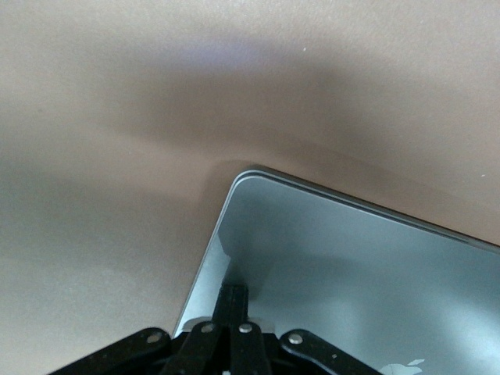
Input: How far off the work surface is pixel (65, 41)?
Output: ~0.0 cm.
